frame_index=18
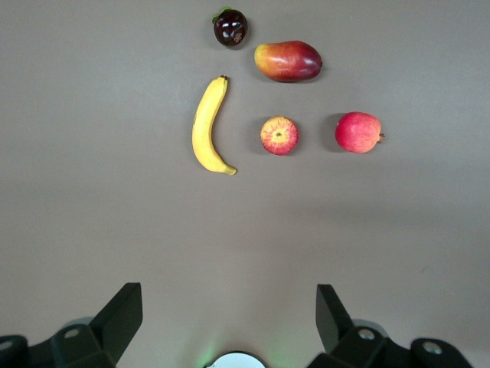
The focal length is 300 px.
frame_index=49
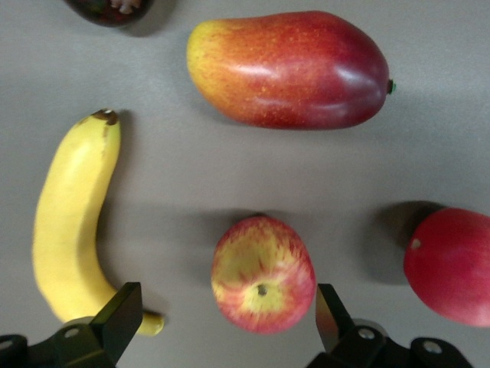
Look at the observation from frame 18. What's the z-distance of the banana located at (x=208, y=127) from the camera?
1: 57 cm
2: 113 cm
1
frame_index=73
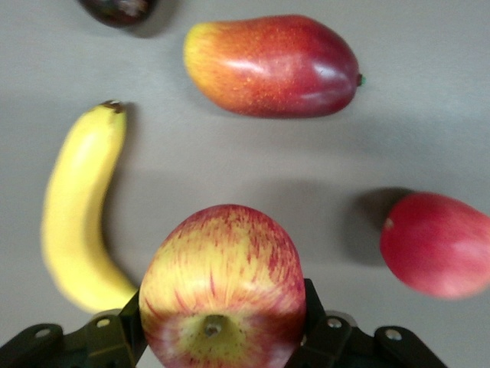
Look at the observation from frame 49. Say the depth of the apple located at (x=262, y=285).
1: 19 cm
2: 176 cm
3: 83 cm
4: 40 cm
1
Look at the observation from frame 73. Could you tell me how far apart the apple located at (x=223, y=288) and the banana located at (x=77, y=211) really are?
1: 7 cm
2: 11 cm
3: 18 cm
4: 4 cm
3
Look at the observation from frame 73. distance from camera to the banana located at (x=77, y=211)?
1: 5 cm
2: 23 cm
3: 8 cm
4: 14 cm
2
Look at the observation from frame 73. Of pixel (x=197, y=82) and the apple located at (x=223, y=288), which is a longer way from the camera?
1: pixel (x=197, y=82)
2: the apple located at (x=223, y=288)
1
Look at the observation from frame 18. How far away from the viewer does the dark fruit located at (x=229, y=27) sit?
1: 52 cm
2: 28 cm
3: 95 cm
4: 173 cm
1
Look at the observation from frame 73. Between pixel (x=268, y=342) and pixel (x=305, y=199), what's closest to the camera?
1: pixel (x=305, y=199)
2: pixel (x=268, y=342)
2
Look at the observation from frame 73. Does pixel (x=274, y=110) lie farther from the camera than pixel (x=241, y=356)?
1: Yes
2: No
1
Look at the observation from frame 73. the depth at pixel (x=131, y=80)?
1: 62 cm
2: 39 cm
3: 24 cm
3
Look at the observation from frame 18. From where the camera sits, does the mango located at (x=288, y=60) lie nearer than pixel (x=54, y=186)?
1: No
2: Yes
2
